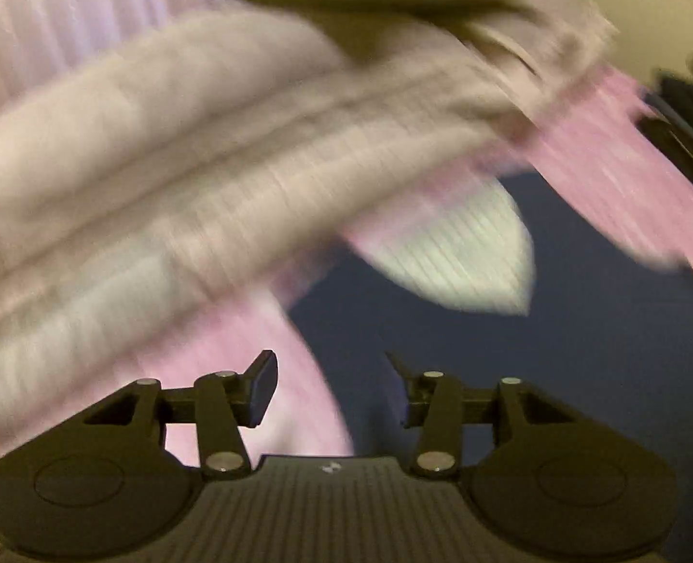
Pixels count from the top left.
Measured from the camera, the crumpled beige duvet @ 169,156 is 0.21 m away.
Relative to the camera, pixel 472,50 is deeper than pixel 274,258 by 0.07 m.
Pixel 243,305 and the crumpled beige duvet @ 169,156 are 0.13 m apart.
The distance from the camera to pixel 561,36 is 0.38 m.
